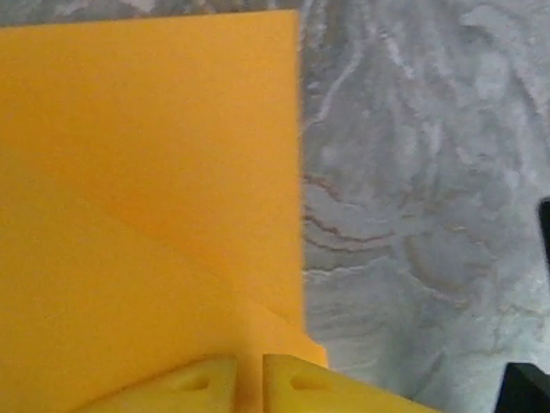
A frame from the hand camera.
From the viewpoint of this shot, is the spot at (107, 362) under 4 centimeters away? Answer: No
